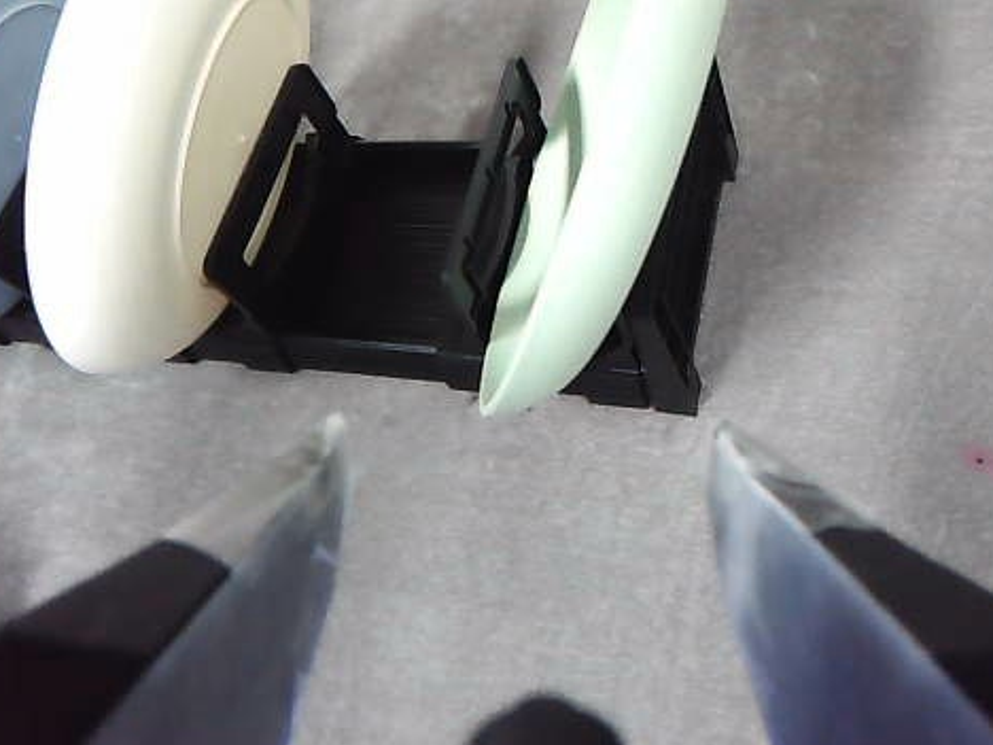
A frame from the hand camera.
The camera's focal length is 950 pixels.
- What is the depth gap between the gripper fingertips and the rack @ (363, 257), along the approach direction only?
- The rack @ (363, 257) is 292 millimeters ahead.
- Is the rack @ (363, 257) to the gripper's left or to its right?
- Left.
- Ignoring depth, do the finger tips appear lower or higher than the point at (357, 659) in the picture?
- In the picture, the finger tips appear higher than the point at (357, 659).
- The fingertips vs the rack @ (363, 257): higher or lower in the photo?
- The fingertips are lower in the photo.
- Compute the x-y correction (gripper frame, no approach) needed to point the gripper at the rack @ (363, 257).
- You'd move 75 millimeters to the left and 81 millimeters down.
